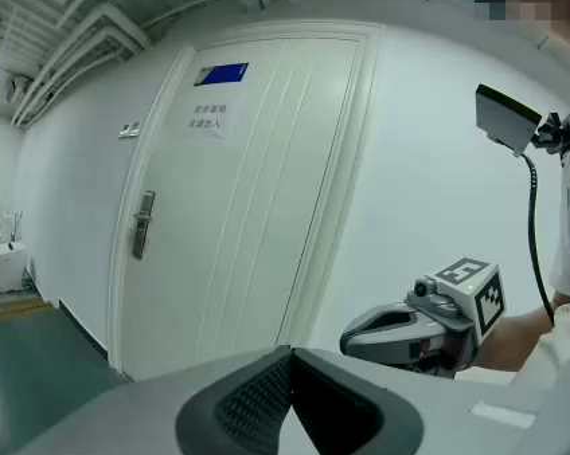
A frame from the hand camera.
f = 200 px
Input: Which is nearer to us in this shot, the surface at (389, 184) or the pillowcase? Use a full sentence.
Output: I can't see the pillowcase here.
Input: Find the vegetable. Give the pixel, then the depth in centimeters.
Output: I don't see the vegetable anywhere in the frame.
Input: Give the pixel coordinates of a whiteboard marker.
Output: I'd need a view that shows the whiteboard marker, and this one doesn't.
